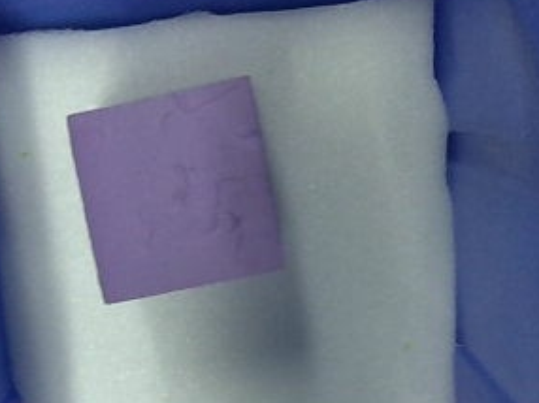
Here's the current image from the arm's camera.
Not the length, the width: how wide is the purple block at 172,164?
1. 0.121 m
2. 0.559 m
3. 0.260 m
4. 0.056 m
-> 4
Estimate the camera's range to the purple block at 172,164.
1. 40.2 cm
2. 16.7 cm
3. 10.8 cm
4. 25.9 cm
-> 4
